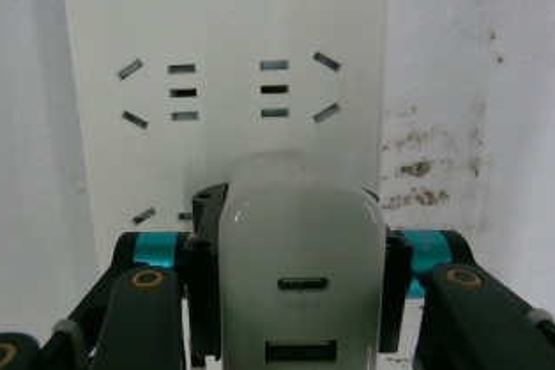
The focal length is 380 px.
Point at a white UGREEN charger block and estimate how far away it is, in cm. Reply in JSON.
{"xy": [301, 225], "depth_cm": 7.1}
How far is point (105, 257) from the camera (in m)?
0.119
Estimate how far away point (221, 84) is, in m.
0.106
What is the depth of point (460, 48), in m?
0.127
